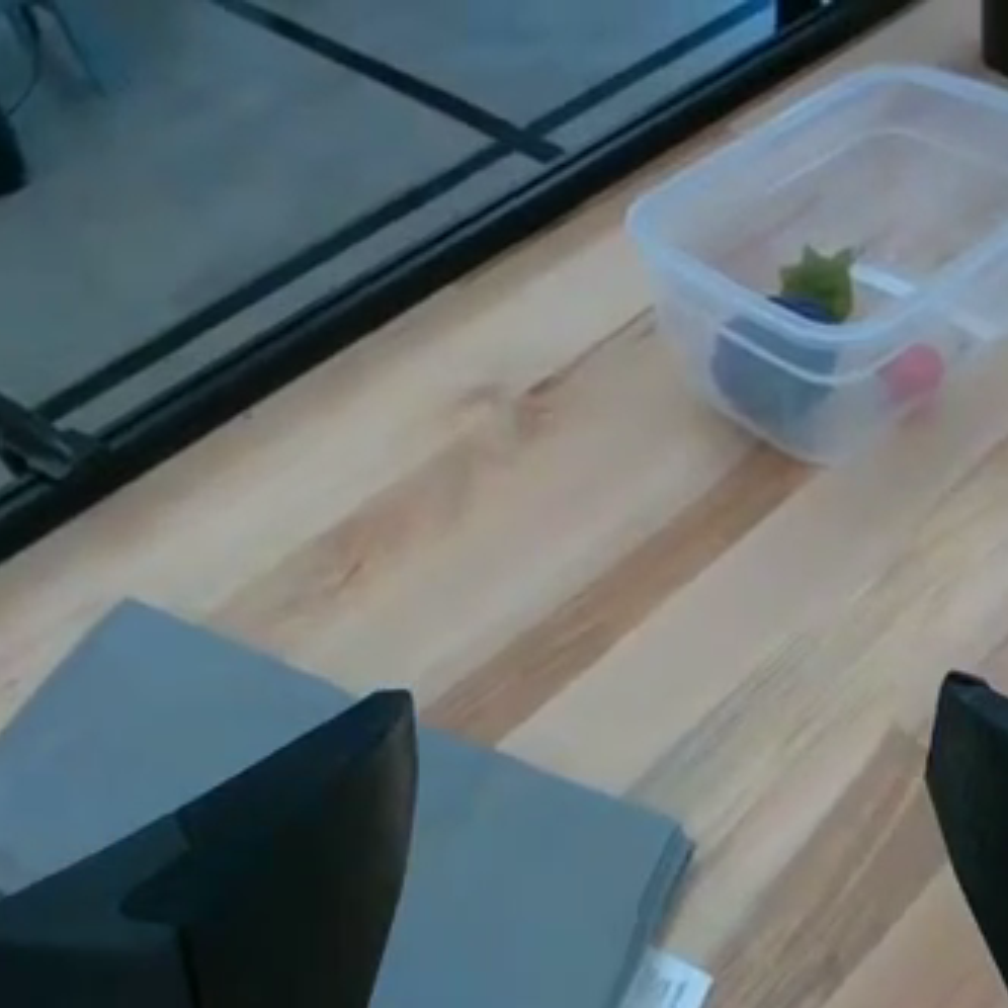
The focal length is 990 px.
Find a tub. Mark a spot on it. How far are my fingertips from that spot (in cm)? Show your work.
Where the fingertips would meet: at (665, 728), depth ≈ 11.0 cm
Tub: at (976, 153), depth ≈ 42.0 cm
Ahead = object depth - fingertip depth = 42.0 - 11.0 = 31.0 cm
Right of the fingertips ≈ 16.3 cm
Down from the fingertips ≈ -19.3 cm
Distance = √(ahead² + right² + down²) = √(31.0² + 16.3² + (-19.3)²) = 40.0 cm
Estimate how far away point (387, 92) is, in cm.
256.9
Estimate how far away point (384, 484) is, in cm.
42.5
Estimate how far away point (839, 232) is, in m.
0.477
